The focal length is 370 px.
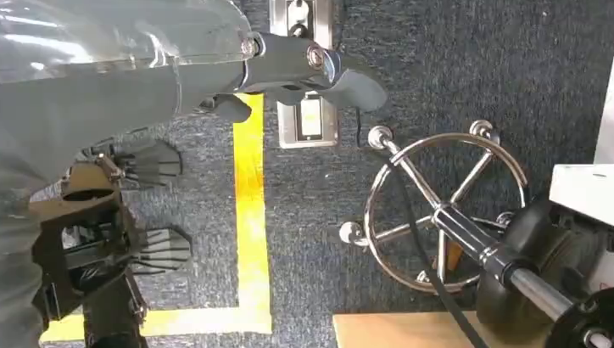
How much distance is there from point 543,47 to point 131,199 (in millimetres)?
880

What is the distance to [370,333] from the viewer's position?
2.481 ft

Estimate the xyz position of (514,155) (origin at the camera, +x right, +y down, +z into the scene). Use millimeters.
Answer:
(428, -38, 774)

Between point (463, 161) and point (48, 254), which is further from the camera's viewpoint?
point (463, 161)

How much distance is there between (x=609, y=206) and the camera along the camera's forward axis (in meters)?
0.13

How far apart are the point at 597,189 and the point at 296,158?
629 mm

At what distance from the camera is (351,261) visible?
0.80 metres

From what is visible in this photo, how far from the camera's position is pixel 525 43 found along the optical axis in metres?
0.74

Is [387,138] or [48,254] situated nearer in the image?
[48,254]

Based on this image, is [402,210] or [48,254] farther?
[402,210]

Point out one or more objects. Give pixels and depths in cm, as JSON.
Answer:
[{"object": "floor socket", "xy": [300, 21], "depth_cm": 69.1}]

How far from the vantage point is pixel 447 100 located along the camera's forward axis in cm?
74.4

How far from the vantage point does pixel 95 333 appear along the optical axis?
415 mm

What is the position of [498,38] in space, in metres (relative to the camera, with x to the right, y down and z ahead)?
(0.374, -0.265, 0.731)

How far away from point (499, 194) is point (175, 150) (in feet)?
2.23

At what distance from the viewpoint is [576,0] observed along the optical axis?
2.389 ft

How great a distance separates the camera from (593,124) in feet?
2.53
